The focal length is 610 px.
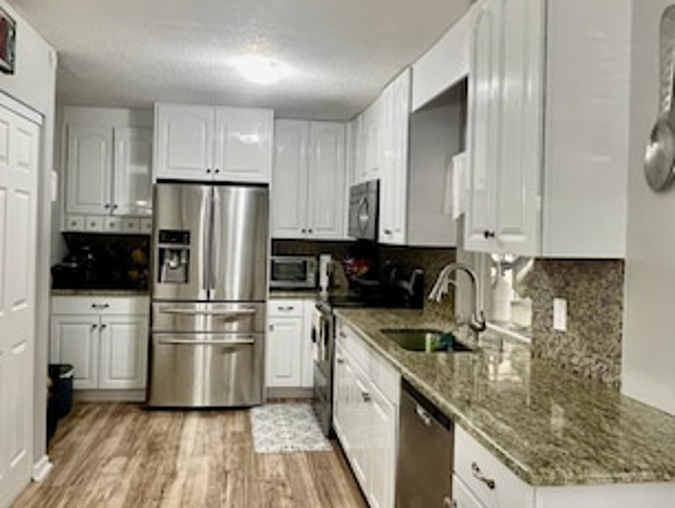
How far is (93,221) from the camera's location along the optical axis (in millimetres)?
5052

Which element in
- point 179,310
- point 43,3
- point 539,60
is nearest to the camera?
point 539,60

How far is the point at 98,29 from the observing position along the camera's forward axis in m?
3.00

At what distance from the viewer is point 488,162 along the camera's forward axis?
7.75ft

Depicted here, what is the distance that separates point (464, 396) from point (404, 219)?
1.85 metres

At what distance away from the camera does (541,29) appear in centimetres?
200

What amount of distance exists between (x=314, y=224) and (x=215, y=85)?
1587 millimetres

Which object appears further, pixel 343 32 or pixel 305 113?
pixel 305 113

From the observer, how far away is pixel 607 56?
6.65 feet

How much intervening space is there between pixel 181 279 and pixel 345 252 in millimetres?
1570

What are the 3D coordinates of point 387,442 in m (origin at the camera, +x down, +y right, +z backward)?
(0.79, 0.21, -2.63)

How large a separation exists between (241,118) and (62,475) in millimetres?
2806

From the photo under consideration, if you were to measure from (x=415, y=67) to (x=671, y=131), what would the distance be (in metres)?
1.91

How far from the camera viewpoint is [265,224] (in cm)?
477

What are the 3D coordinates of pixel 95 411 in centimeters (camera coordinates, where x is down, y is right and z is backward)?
(117, -182, -462)

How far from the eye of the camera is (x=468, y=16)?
263 centimetres

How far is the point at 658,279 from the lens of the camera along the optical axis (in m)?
1.89

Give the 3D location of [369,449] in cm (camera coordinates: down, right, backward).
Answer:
(92, 15, -296)

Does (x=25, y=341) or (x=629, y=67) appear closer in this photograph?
(x=629, y=67)

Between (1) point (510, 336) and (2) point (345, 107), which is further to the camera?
(2) point (345, 107)

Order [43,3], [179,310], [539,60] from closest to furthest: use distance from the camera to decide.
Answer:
[539,60] → [43,3] → [179,310]

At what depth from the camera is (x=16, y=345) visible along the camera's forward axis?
9.75 feet

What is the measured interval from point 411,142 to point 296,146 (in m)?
1.80
